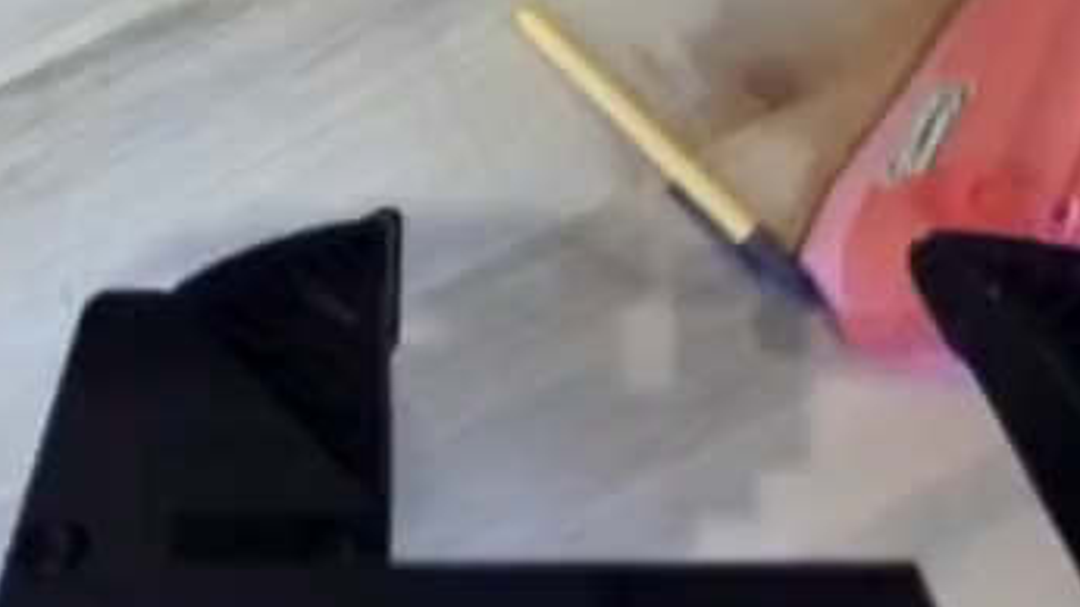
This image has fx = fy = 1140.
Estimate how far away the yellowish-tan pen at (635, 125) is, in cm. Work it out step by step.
Actual size ≈ 14.6 cm
Edge pixels: (519, 9), (811, 301)
Size in pixels = √((811 − 519)² + (301 − 9)²) = 413 px
Distance = focal length × actual size ÷ size in pixels = 1140 × 14.6 ÷ 413 = 40.3 cm
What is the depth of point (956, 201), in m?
0.33
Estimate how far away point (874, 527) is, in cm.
38.5
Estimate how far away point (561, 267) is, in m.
0.40
